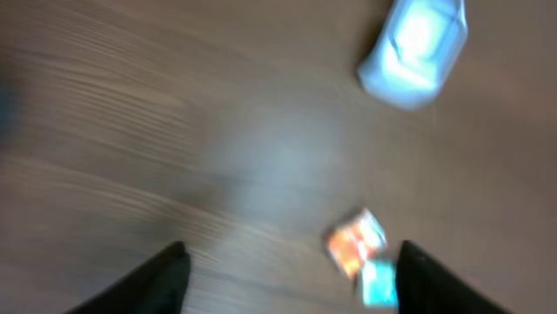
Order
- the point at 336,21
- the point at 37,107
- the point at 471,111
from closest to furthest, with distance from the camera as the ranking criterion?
1. the point at 37,107
2. the point at 336,21
3. the point at 471,111

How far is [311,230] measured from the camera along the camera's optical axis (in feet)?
1.25

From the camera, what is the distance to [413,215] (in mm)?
414

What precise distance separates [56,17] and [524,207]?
2.358 feet

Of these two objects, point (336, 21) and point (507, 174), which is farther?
point (507, 174)

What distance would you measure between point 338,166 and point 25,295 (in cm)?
39.5

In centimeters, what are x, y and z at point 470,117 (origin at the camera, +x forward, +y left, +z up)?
(44.5, -30.3, 6.4)

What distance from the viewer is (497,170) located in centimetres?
45.2

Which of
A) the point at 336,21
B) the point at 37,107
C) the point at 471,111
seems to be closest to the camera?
the point at 37,107

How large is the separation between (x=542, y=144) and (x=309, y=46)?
43.3 cm

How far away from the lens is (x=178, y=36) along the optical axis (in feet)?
1.17

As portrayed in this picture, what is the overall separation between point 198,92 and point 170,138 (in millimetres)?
67

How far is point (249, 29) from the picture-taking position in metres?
0.38

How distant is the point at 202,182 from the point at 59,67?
211mm

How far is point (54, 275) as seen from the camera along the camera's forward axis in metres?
0.31

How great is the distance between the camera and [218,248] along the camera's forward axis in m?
0.35

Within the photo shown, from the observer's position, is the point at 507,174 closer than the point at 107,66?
No

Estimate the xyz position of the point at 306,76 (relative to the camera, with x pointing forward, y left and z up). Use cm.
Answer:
(38.9, -3.8, 11.2)

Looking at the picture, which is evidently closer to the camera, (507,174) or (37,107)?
(37,107)

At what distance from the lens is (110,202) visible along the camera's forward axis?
0.33 m

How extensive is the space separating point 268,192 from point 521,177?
42.4 centimetres

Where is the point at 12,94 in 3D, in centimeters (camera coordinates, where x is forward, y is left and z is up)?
(31.3, 29.8, 7.1)

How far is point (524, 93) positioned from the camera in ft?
1.55
